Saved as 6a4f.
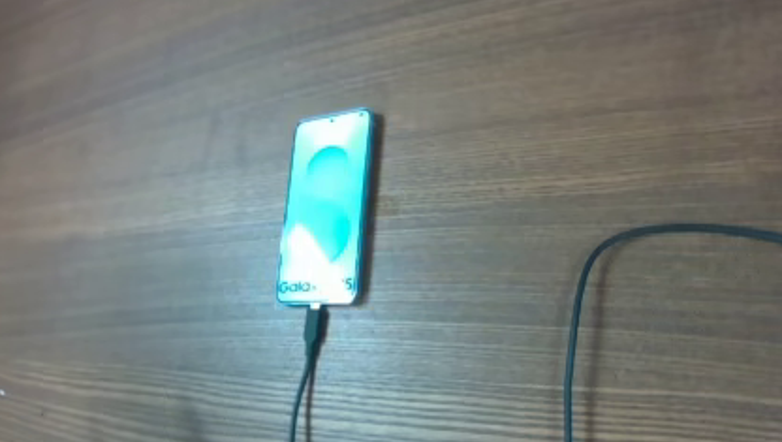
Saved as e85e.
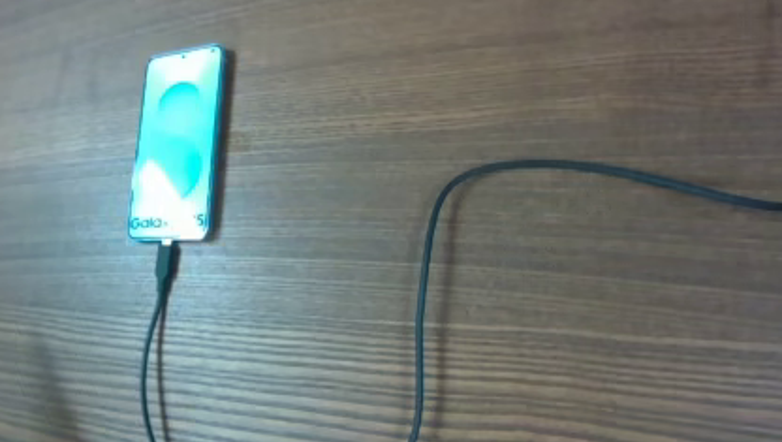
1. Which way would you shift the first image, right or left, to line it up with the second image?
Left.
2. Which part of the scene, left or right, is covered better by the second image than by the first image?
Right.
